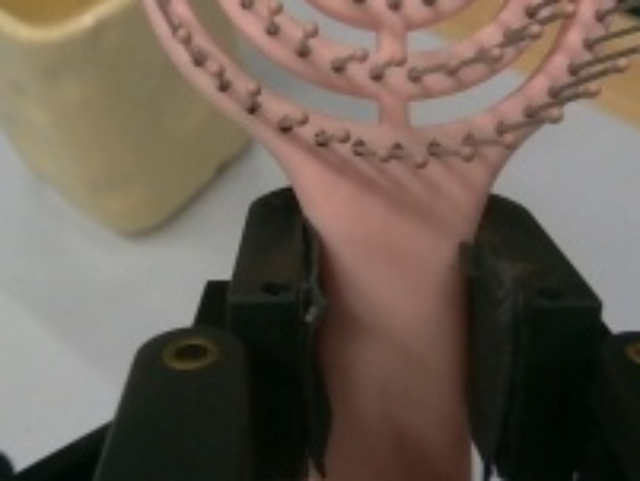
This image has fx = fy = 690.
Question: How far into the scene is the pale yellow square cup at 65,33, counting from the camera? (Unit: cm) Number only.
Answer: 19.7

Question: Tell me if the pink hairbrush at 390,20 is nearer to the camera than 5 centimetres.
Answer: No.

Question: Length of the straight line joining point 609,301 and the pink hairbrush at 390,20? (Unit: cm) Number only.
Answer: 22.5

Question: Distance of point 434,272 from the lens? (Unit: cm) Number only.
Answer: 7.8

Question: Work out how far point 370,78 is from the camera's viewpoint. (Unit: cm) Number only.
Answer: 7.4

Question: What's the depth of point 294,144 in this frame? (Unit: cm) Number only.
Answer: 7.5

